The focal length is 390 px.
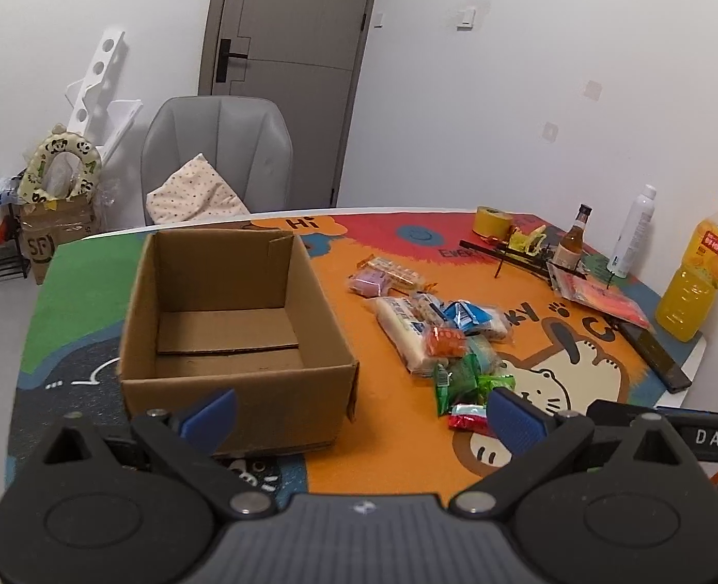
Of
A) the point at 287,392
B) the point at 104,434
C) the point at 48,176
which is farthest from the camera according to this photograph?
the point at 48,176

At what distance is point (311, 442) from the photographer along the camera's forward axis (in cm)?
27.3

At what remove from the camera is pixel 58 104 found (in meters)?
1.250

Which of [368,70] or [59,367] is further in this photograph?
[368,70]

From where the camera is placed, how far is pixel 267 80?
69.49 inches

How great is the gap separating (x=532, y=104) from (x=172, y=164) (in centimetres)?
113.0

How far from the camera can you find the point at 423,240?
0.696m

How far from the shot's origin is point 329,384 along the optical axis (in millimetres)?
244

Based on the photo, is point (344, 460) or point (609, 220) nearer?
point (344, 460)

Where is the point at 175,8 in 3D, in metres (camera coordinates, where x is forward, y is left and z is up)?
(1.316, 0.884, 1.365)

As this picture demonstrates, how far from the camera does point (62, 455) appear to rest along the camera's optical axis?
0.067 meters

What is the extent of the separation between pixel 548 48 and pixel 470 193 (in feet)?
2.025

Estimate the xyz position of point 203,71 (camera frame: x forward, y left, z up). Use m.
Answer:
(1.580, 0.778, 1.104)

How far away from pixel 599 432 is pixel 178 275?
39.2cm

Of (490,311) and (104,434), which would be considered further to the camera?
(490,311)

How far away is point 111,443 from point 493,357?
388 mm

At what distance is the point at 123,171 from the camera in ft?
5.377

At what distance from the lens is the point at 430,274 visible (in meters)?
0.587

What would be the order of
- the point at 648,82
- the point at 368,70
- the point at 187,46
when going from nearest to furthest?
the point at 648,82 < the point at 187,46 < the point at 368,70

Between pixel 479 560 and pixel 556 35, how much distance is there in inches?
52.18

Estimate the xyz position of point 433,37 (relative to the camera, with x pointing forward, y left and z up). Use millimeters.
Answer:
(1373, -317, 1096)

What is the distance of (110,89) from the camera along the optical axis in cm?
138.4

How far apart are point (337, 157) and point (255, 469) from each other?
2167 millimetres
